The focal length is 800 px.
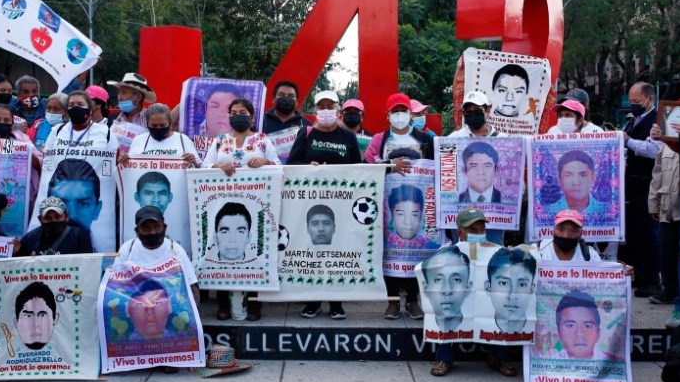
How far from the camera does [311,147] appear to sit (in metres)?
7.14

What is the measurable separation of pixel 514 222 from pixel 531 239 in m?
0.21

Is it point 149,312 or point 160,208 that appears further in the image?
point 160,208

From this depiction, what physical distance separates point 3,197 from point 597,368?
16.2 ft

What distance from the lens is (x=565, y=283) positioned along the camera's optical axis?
5821 mm

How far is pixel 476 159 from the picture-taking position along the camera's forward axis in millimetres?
6952

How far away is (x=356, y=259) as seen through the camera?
6975 millimetres

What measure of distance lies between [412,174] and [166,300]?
2.44 m

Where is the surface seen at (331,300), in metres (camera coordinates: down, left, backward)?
(0.93, 0.07, -6.87)

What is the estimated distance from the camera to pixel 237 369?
5.94 meters

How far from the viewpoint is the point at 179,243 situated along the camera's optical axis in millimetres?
6945

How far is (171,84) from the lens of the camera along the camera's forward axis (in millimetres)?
9834

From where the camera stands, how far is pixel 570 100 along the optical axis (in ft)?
24.6

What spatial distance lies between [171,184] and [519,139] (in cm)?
302

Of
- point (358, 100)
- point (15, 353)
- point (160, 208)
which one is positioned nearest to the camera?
point (15, 353)

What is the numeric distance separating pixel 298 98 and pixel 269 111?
49 cm

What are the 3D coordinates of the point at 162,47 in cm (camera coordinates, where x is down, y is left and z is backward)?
(-177, 219, -981)

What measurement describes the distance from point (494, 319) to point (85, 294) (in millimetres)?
3004

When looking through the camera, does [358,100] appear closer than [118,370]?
No

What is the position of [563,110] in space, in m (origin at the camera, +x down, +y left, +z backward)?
(-0.73, -2.02, -7.37)

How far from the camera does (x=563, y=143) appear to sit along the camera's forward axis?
22.8ft

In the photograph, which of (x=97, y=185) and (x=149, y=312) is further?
(x=97, y=185)

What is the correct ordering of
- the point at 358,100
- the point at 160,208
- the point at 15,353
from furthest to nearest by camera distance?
1. the point at 358,100
2. the point at 160,208
3. the point at 15,353
